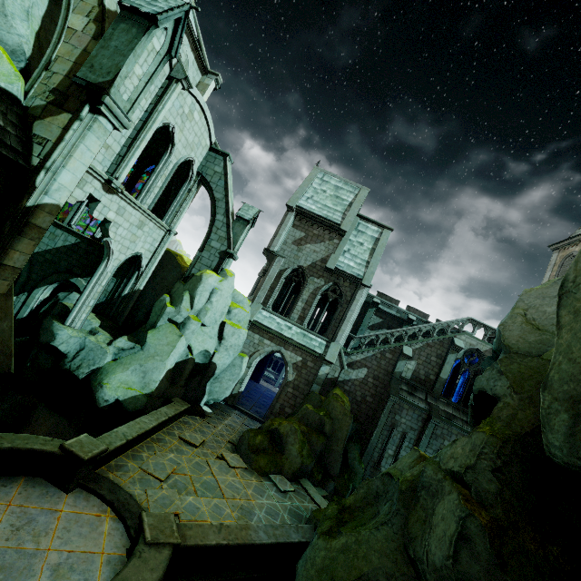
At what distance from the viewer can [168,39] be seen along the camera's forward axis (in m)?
7.69

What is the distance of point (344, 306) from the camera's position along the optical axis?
22875 mm

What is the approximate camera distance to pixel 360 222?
2608 cm

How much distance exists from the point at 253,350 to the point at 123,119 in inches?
674

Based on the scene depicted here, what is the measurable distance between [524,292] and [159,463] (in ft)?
55.5

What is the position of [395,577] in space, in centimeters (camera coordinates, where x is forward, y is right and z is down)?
(686, 248, 679)

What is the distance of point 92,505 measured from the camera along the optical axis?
319 inches

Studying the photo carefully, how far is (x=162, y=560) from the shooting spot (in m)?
6.58

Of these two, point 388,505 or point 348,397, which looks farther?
point 348,397

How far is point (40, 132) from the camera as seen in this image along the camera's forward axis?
22.4 ft

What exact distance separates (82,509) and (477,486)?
395 inches

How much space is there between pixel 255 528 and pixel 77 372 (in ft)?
37.9

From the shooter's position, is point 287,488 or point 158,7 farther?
point 287,488

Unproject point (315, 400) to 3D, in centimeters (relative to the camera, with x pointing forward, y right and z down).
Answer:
(1961, 169, 745)

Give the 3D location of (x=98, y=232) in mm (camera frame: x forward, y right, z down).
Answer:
(19312, -12764, -3832)

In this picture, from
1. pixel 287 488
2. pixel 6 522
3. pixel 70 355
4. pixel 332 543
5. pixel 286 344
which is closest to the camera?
pixel 6 522

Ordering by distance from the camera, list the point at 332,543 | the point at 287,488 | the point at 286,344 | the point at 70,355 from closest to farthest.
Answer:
the point at 332,543 → the point at 287,488 → the point at 70,355 → the point at 286,344

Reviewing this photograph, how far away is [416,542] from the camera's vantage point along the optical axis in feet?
22.2

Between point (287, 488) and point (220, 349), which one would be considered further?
point (220, 349)

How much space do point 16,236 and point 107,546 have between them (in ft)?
25.5

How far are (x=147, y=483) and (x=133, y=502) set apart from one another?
3.91ft

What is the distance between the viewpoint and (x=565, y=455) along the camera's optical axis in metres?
5.05

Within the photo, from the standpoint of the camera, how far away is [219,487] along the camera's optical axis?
37.5 feet
